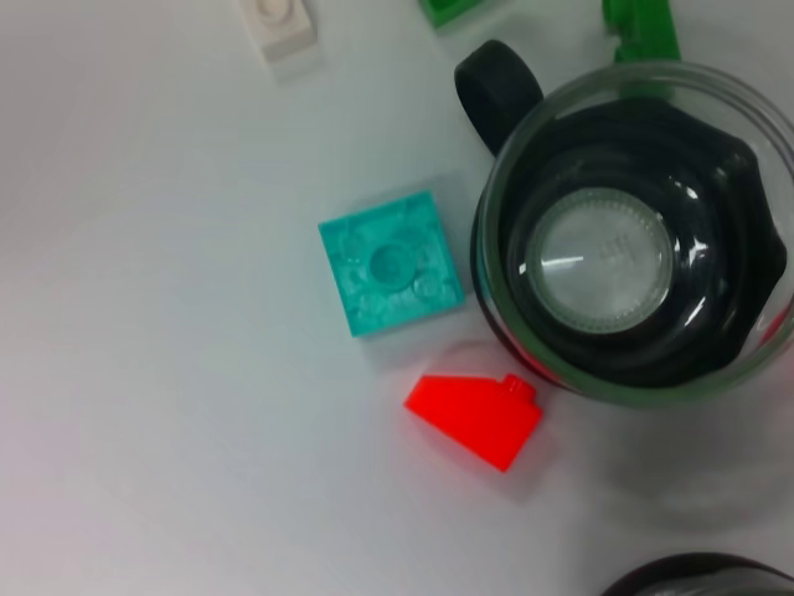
[request] If a horizontal line sweeps up the photo from its bottom edge, which would it touch first, the red wedge block at pixel (478,416) or the teal block at pixel (391,263)? Return JSON.
[reply] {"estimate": "the red wedge block"}
[request] If a horizontal line sweeps up the photo from its bottom edge, which would it touch first, the red wedge block at pixel (478,416) or the teal block at pixel (391,263)? Return JSON.
[reply] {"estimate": "the red wedge block"}
